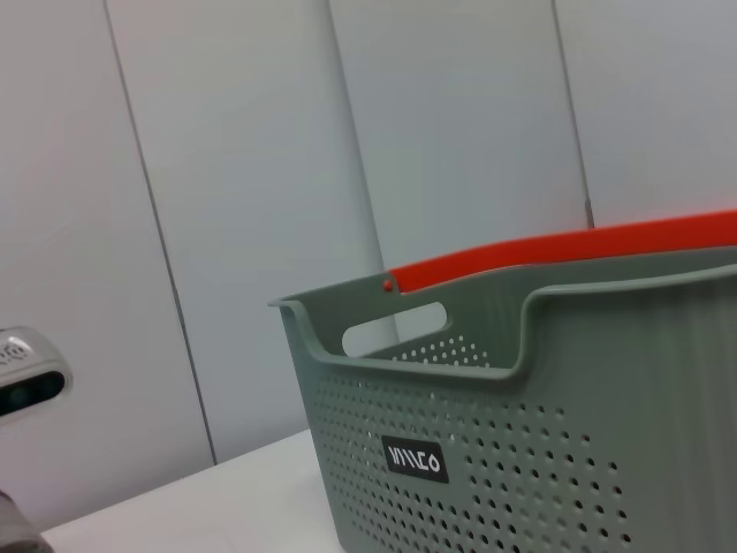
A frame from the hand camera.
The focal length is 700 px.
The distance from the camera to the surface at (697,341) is 24.9 centimetres.
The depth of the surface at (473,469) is 34.8 centimetres.
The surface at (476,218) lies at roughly 73.1 centimetres from the camera.
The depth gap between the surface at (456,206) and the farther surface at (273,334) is 13.7 centimetres.
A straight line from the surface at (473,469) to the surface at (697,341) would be 13.8 centimetres long.
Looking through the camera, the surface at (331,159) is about 92.5 centimetres away.
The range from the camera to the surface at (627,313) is 26.0 centimetres.
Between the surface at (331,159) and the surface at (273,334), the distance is 24.3 centimetres.
